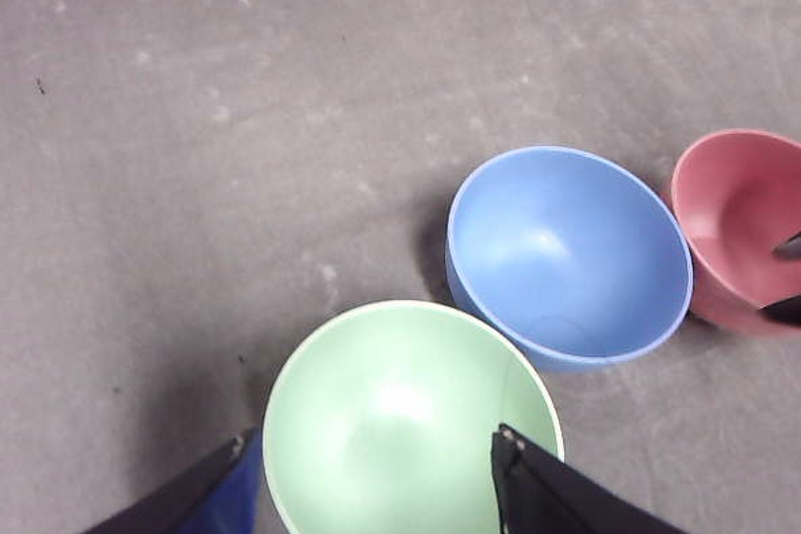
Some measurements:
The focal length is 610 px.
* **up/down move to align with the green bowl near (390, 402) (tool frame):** down: 11 cm
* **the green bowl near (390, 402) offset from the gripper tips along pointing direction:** 22 cm
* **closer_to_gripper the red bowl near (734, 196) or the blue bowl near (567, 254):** the blue bowl
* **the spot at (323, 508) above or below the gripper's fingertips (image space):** below
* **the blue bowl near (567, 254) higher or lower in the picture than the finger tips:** higher
